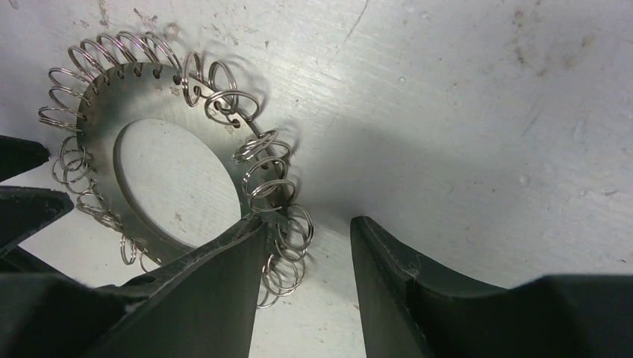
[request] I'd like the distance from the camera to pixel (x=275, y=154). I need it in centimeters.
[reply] 15.0 cm.
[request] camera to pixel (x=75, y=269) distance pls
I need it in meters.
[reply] 0.289 m.
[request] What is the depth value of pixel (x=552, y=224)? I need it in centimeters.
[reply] 12.0 cm.
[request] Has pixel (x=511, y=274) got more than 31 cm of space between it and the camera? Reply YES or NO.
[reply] NO.
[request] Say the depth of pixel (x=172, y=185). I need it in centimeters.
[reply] 18.7 cm.
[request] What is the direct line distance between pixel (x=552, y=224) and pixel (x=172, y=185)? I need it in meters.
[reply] 0.184 m.
